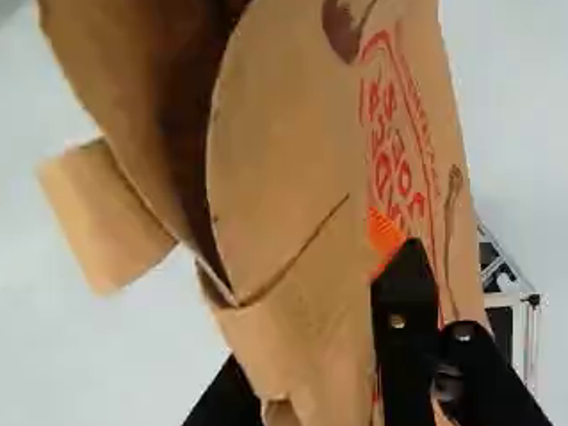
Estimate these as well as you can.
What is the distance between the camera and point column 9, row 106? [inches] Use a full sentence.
The distance between the lens and point column 9, row 106 is 53.6 in.
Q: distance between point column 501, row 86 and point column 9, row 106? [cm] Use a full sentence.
The estimated distance from point column 9, row 106 to point column 501, row 86 is 144.1 cm.
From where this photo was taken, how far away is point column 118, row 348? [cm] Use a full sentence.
In camera coordinates, point column 118, row 348 has a depth of 165.8 cm.
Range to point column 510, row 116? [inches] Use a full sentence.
Along the camera's viewing axis, point column 510, row 116 is 45.8 in out.
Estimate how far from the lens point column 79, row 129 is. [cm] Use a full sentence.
Point column 79, row 129 is at a depth of 136.1 cm.
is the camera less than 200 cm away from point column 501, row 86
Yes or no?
yes
